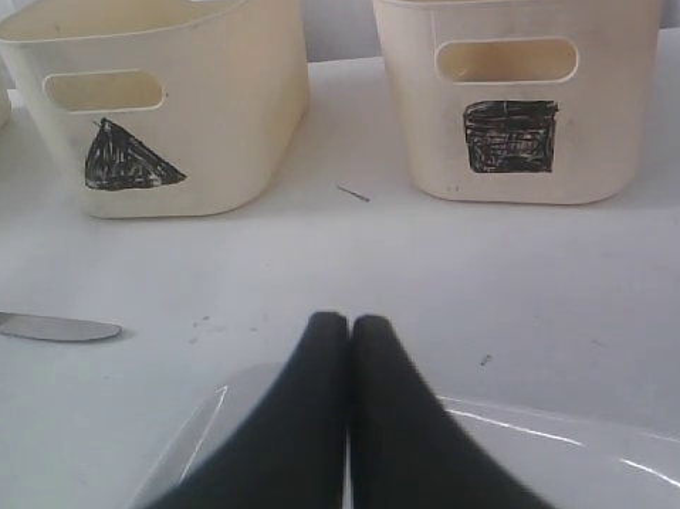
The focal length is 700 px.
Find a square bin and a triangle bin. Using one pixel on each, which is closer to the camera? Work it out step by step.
Square bin: pixel (606, 133), depth: about 45.2 cm
Triangle bin: pixel (225, 146), depth: about 51.9 cm
Depths: 45.2 < 51.9
Closer: square bin
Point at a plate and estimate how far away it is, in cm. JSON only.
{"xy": [635, 474], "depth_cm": 31.5}
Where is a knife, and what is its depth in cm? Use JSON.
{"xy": [16, 322], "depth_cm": 48.6}
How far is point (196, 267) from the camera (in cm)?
50.7
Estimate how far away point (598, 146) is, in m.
0.46
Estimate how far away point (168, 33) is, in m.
0.44
